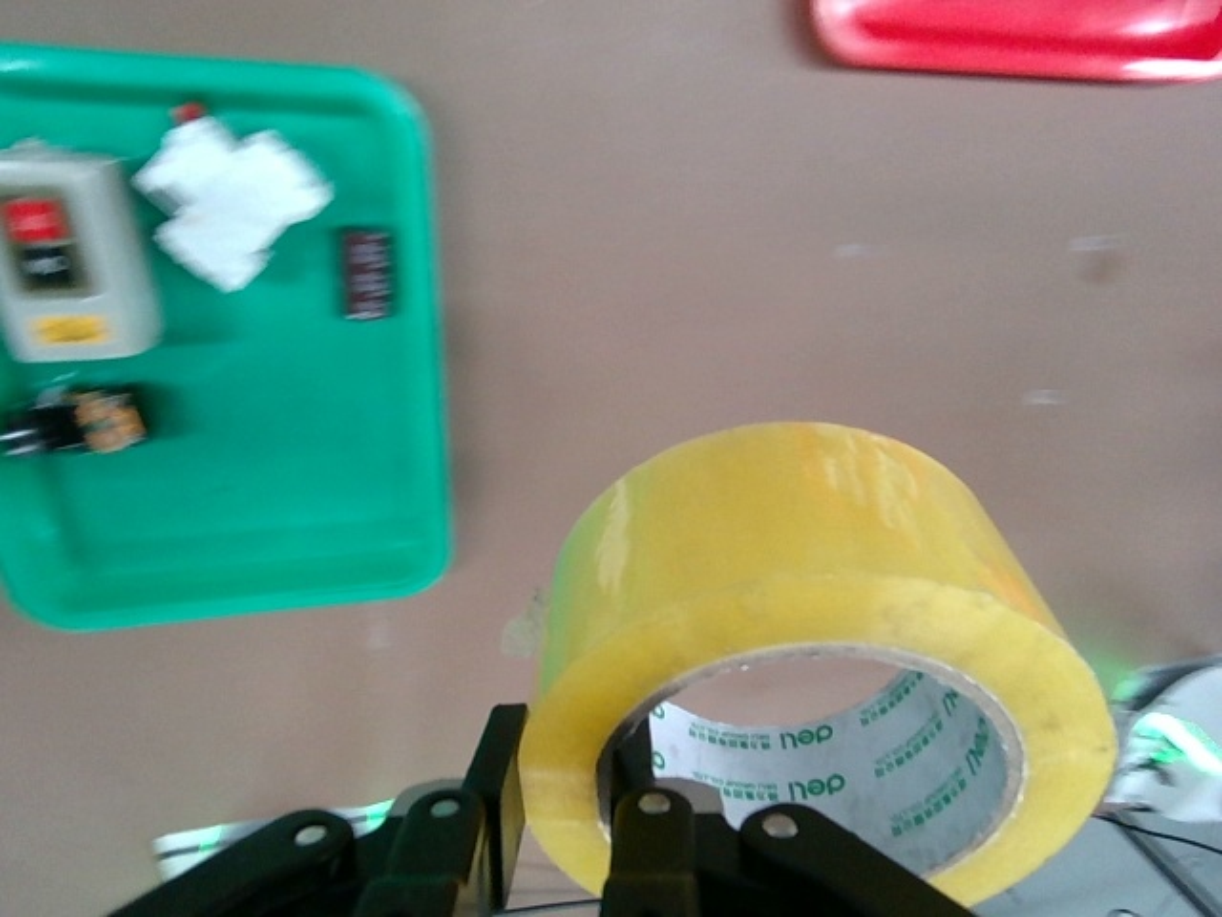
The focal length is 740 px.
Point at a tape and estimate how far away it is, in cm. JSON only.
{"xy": [766, 543], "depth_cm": 11.4}
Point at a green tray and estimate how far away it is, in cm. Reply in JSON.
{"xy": [287, 486], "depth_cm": 49.2}
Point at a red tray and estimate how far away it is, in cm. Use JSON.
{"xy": [1062, 39], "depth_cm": 48.7}
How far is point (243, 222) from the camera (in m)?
0.386
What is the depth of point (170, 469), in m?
0.468
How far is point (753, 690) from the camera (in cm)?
70.3
